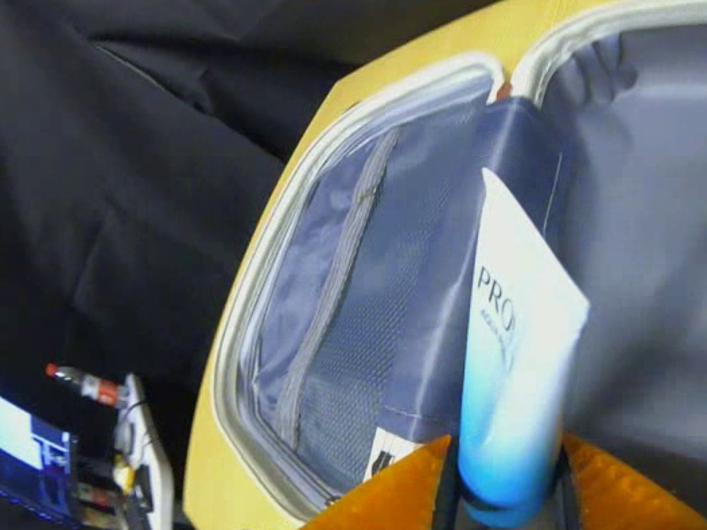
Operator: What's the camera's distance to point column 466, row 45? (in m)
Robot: 0.367 metres, roughly.
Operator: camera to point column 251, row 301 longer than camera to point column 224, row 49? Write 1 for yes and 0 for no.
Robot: 0
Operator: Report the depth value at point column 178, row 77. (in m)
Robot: The camera is 0.703 metres from point column 178, row 77.
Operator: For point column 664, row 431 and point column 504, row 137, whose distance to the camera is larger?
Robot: point column 504, row 137
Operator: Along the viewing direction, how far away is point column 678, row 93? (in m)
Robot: Estimated at 0.155 metres.
